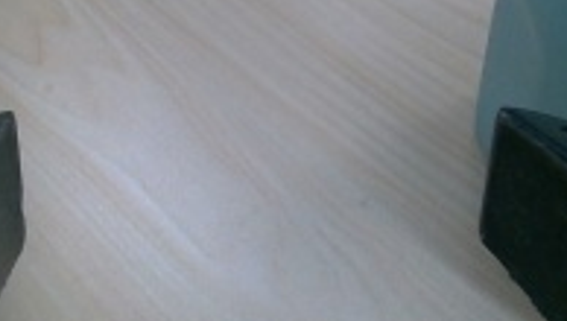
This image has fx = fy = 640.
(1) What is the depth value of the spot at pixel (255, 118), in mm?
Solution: 233 millimetres
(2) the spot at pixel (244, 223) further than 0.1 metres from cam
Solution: yes
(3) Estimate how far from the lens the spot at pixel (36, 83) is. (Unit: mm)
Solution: 244 millimetres
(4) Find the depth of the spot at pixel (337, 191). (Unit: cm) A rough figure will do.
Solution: 22 centimetres
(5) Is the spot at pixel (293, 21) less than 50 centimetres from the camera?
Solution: yes
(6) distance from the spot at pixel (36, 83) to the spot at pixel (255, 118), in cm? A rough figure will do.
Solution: 9 centimetres
